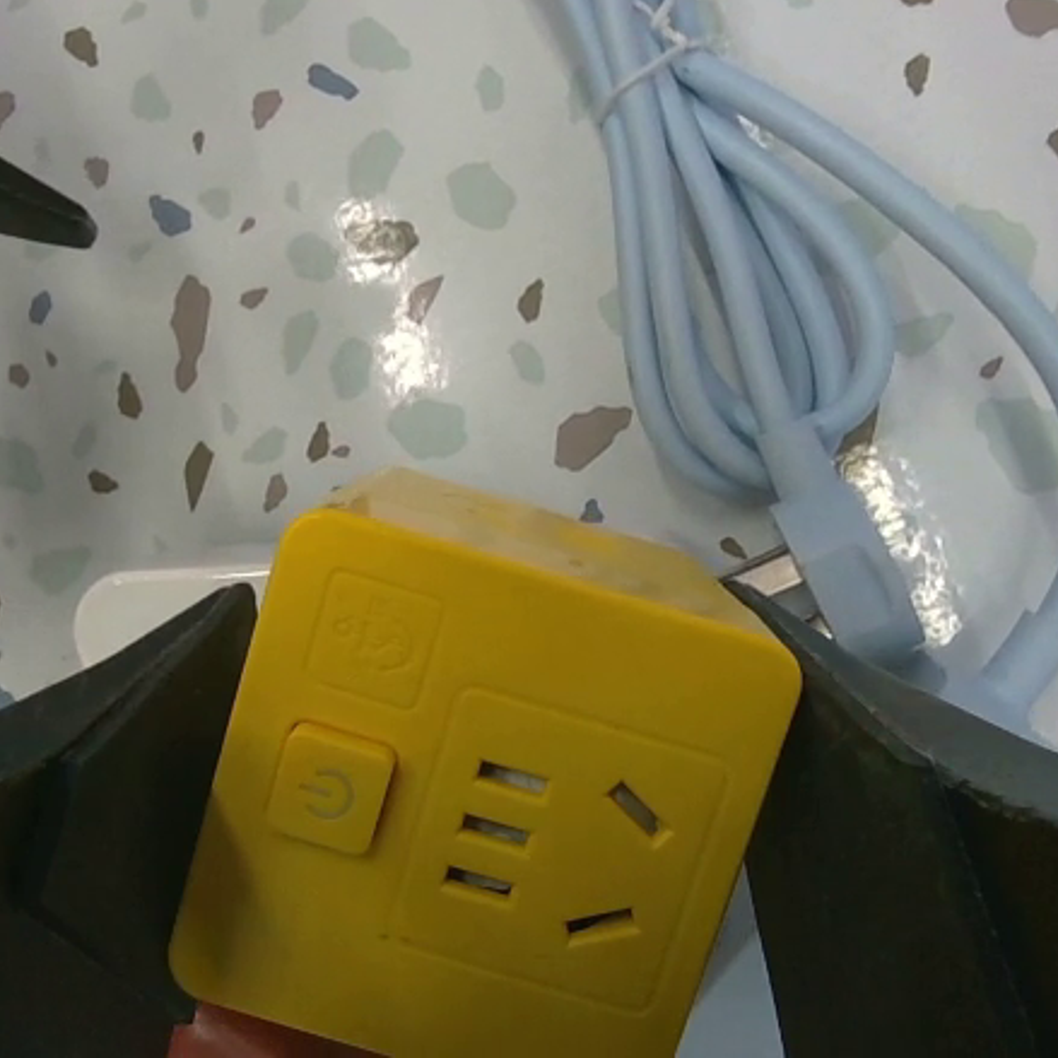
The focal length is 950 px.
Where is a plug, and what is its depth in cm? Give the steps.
Location: (512, 714)
Edges: (232, 716), (737, 860)
Apparent size = √((737 - 232)² + (860 - 716)²) = 525 px
Actual size ≈ 5.5 cm
Depth = focal length · actual size / apparent size = 950 · 5.5 / 525 = 10.0 cm
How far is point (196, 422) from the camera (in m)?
0.255
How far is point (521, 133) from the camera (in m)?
0.231
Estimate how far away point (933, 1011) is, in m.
0.075
